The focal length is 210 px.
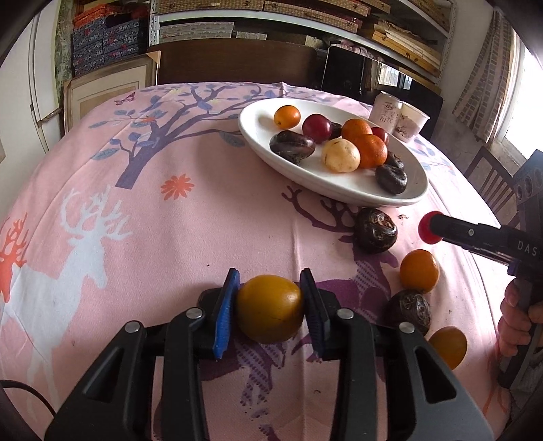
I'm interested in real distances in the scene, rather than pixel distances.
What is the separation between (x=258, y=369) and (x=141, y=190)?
0.575 feet

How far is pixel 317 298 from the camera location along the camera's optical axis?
8.9 cm

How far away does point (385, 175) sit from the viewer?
7.89 inches

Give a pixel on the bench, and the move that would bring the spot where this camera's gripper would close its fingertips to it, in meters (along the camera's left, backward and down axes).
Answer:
[203,217], offset (0.051, -0.029, -0.039)

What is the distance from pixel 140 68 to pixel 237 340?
1187 millimetres

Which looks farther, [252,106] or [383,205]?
[252,106]

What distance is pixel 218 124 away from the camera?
27.1 centimetres

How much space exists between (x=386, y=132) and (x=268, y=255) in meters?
0.269

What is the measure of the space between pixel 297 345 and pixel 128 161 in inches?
9.57

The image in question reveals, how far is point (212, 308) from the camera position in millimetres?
85

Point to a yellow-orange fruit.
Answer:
(269, 308)

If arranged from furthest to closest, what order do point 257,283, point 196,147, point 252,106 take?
point 252,106 > point 196,147 > point 257,283

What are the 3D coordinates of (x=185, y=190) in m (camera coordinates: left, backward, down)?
(0.074, -0.176, -0.030)

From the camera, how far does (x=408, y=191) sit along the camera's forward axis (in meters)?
0.211

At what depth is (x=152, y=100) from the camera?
0.334 m

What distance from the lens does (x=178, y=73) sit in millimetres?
790

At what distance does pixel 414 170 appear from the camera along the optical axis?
233 mm

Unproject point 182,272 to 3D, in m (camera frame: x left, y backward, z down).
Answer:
(0.057, -0.128, 0.033)

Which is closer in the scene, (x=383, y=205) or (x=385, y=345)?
(x=385, y=345)
